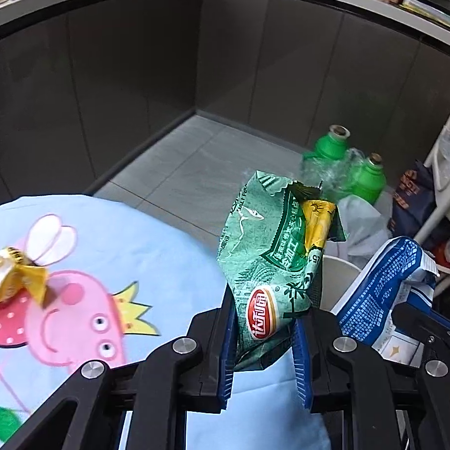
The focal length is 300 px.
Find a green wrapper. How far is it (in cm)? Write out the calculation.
Location: (278, 227)
Endpoints: (218, 249), (311, 296)
Size in the image = √((311 − 218)² + (296 − 249)²) = 104 px
Physical size ≈ 3.8 cm
Depth = focal length × physical size ÷ size in the image = 300 × 3.8 ÷ 104 = 11.0 cm
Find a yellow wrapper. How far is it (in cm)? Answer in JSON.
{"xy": [319, 212], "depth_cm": 11.6}
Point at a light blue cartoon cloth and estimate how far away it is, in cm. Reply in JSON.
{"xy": [129, 280], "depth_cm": 28.1}
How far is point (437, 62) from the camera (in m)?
0.85
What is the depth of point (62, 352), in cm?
21.6
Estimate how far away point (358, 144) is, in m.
1.24
